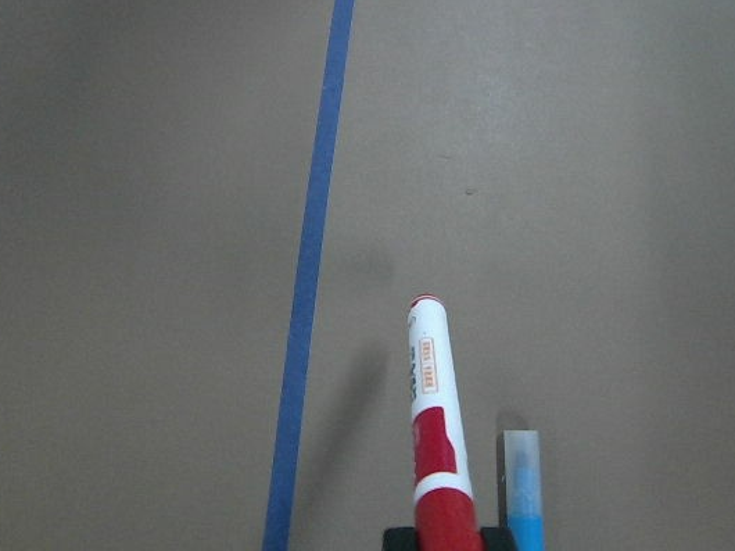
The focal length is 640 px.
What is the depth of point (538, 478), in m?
0.283
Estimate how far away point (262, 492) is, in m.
0.266
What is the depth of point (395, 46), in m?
0.336
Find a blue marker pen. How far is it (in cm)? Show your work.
Position in the image: (522, 443)
Edge pixels: (505, 491), (540, 489)
Apparent span = √((540 - 505)² + (491 - 489)²) = 35 px
Physical span ≈ 1.5 cm
Distance = focal length · physical span / apparent span = 640 · 1.5 / 35 = 27.4 cm
